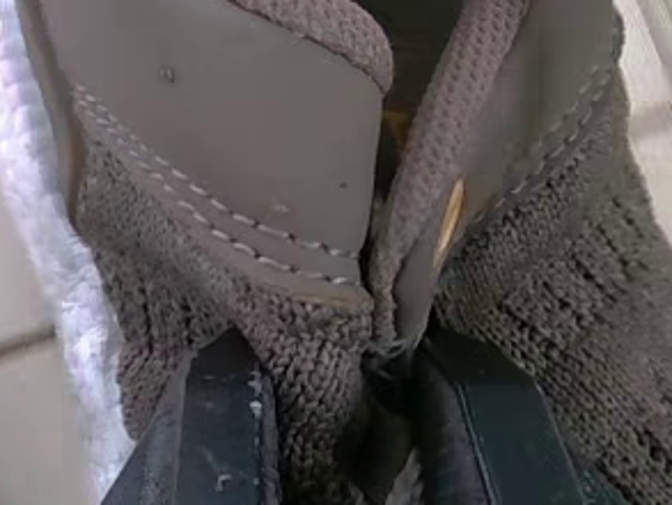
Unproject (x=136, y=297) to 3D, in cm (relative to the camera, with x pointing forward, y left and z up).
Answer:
(9.6, 2.1, -0.5)

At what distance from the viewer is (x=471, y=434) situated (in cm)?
7.2

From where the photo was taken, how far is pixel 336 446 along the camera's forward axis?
8.2 centimetres

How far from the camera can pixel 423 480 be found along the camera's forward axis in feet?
0.26

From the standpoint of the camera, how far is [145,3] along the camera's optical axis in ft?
0.27

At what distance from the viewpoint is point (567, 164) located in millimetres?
100

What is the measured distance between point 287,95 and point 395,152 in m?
0.01

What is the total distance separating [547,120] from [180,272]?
4.0 cm

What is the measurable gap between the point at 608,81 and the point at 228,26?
0.04 metres

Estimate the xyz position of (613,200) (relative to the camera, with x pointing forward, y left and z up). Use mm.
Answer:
(105, -31, 6)

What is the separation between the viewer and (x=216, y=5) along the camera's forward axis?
7.9cm

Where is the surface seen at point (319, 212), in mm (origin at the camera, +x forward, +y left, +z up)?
(80, 1, 4)

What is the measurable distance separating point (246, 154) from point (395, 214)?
14mm

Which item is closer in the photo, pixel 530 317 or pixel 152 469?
pixel 152 469

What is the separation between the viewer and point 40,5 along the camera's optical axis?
8.9cm

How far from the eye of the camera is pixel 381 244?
0.265 ft

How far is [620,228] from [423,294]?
0.110 ft

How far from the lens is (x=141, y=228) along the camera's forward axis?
3.50 inches
